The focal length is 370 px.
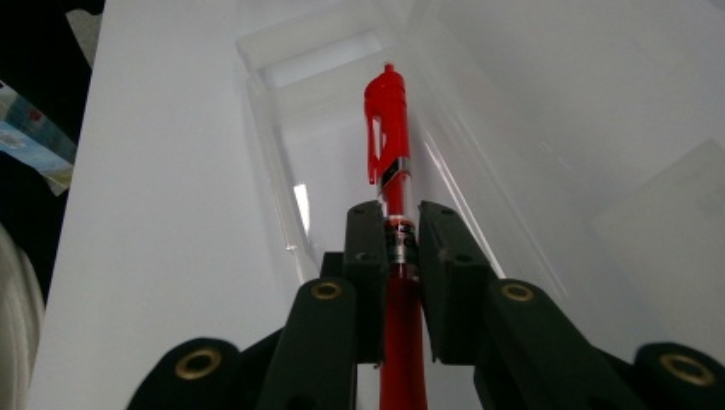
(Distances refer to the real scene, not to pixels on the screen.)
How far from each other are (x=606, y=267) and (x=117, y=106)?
0.795 feet

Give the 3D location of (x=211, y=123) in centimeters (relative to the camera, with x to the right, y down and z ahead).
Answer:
(-7.6, -4.1, 18.6)

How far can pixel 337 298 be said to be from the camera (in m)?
0.067

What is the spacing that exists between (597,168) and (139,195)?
0.198 meters

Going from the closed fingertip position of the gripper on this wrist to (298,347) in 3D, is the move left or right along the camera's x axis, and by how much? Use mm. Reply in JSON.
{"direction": "left", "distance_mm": 18}

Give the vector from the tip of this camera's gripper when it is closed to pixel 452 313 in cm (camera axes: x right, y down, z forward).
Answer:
(0.9, 1.4, -4.1)

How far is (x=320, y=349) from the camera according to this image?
5.5 cm

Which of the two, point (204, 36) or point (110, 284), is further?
point (204, 36)

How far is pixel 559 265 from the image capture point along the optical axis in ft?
0.426

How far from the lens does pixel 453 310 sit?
0.071 m

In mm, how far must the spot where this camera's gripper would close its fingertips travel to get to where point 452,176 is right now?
52

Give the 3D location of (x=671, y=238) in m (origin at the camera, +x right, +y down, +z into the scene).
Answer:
(0.108, 0.012, 0.128)

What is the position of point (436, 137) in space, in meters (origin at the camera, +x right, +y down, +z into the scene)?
(0.032, -0.029, 0.161)

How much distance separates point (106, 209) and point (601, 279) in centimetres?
20.7

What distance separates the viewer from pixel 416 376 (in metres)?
0.079

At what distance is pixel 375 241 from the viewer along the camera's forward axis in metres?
0.080

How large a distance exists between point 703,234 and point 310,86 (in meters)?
0.170

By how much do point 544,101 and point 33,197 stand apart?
1.165ft

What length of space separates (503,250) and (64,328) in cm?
17.5

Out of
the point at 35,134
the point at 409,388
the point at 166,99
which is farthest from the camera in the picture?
the point at 35,134

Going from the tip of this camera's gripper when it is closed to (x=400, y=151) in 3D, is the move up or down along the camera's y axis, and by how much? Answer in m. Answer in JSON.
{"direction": "up", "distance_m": 0.021}

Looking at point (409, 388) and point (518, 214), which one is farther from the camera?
point (518, 214)

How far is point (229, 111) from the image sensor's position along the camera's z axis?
0.188 metres

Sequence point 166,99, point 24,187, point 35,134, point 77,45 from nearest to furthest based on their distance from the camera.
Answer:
1. point 166,99
2. point 24,187
3. point 77,45
4. point 35,134

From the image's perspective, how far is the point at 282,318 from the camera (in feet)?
0.451

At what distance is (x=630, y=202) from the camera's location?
13.6 centimetres

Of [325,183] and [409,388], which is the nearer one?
[409,388]
